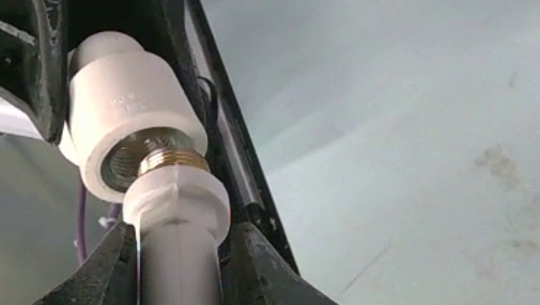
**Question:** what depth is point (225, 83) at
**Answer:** 25.1 in

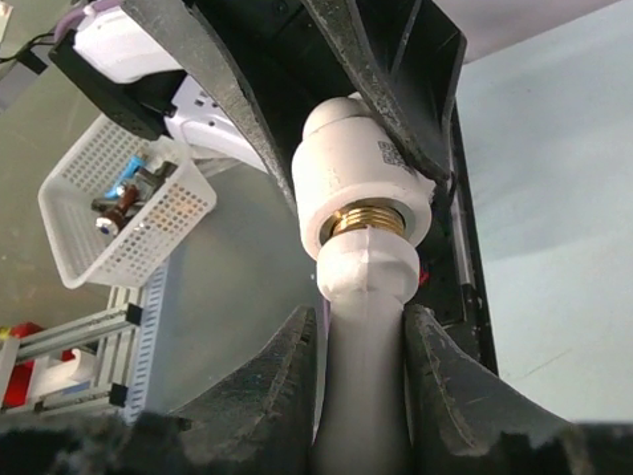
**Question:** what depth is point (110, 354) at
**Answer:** 34.5 in

